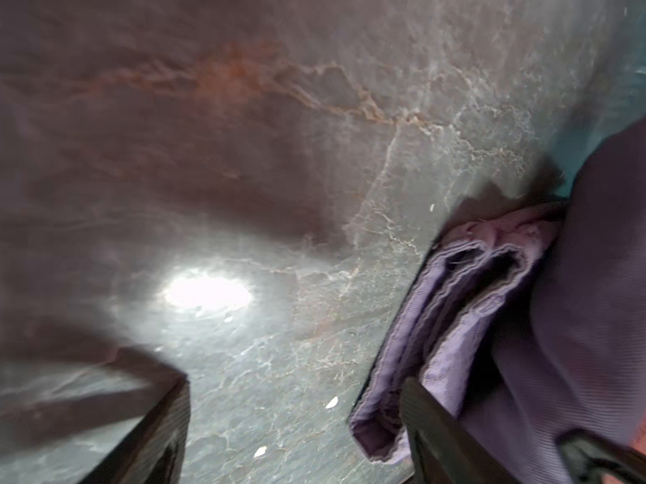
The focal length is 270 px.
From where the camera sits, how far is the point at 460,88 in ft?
0.36

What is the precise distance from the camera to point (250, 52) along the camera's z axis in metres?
0.06

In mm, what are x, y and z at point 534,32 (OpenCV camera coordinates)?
(90, -84, 125)

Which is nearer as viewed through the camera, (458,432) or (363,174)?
(458,432)

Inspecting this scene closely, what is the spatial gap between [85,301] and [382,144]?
0.10 m

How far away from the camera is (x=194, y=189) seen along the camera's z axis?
6.6 cm

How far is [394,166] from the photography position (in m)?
0.11

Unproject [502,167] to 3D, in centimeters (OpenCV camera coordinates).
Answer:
(10.0, -3.9, 16.5)

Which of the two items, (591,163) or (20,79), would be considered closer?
(20,79)

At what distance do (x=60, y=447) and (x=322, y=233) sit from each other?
101mm

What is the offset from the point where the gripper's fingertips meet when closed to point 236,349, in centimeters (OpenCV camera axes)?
(-2.3, -1.2, 0.4)

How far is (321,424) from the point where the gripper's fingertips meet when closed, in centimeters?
9.9

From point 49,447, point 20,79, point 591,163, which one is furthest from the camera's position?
point 591,163

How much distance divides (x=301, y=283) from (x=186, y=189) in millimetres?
55

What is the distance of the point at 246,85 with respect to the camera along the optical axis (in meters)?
0.06

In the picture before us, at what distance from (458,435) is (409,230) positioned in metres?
0.08

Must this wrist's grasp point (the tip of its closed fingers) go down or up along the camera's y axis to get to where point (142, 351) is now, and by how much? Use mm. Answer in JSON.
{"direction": "up", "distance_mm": 19}

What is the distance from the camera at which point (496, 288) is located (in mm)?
152

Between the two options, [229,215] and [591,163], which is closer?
[229,215]

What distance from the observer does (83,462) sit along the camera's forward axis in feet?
0.26

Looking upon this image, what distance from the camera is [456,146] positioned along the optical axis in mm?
128

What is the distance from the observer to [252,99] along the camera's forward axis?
65 mm

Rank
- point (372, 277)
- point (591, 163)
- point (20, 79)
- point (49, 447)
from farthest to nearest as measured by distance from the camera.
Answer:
point (591, 163) → point (372, 277) → point (49, 447) → point (20, 79)

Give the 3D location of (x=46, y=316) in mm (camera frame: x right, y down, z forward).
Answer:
(-64, 16, 57)

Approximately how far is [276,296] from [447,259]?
105 mm

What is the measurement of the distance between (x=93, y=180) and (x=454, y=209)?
0.15 metres

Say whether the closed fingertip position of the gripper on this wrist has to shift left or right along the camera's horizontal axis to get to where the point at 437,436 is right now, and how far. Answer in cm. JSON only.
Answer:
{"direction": "right", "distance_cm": 3.9}
